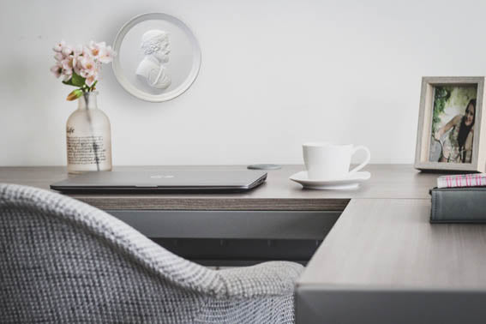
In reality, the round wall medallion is 0.6 feet wide.
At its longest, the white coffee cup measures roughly 0.4 feet.
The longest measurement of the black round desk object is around 0.2 feet.
